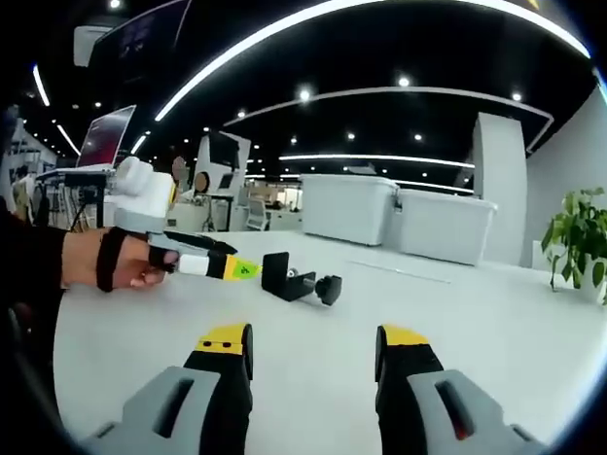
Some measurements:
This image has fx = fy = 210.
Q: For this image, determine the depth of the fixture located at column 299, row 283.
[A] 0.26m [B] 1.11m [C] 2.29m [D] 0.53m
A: [A]
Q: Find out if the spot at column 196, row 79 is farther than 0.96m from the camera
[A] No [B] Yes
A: [B]
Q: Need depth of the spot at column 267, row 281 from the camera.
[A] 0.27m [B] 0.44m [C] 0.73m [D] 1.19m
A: [A]
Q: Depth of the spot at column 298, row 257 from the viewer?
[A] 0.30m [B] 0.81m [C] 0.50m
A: [C]
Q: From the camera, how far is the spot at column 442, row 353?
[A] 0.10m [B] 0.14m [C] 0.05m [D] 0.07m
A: [B]
